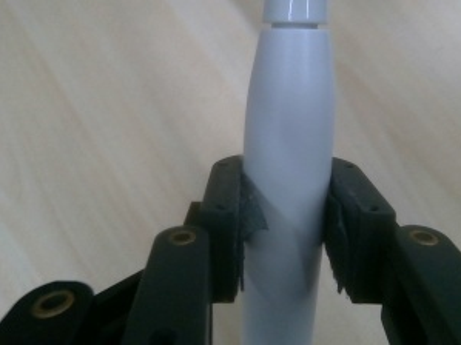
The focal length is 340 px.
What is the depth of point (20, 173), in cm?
17.9
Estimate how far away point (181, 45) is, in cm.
20.4
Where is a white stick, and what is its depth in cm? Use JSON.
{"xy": [289, 128], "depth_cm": 8.2}
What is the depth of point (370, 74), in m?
0.211
